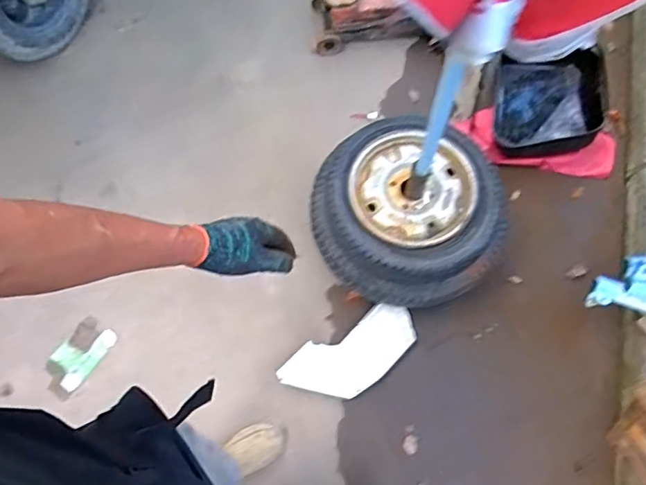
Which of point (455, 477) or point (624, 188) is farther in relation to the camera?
point (624, 188)

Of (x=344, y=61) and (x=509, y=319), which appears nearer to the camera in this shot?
(x=509, y=319)

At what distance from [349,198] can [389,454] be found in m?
0.705

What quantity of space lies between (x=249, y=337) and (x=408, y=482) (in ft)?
1.975

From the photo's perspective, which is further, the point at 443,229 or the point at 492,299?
the point at 492,299

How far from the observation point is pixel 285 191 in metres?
1.777

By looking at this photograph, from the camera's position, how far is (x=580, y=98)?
5.878 feet

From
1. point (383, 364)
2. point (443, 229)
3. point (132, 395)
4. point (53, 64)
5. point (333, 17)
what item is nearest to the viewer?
point (132, 395)

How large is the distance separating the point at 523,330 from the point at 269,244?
43.25 inches

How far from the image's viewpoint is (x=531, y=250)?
166.9 cm

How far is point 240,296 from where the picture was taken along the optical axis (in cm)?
164.6

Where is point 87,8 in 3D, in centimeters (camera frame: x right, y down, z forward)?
(-96.9, -96.3, 216.1)

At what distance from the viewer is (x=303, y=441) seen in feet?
4.717

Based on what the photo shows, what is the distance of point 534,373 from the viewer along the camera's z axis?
1.494 m

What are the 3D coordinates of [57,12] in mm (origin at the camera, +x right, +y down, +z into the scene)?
(-1047, -910, 2072)

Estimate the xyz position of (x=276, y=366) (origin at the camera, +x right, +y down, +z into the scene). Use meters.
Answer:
(-0.136, 0.360, 1.526)

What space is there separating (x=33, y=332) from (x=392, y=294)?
1.124m

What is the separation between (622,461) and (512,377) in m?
0.324

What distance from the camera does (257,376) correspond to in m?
1.518

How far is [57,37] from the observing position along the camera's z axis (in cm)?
207.3

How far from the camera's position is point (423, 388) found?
1486 millimetres

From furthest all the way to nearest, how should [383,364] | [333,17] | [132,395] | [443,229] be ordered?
[333,17], [383,364], [443,229], [132,395]

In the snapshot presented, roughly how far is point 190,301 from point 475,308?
34.52 inches
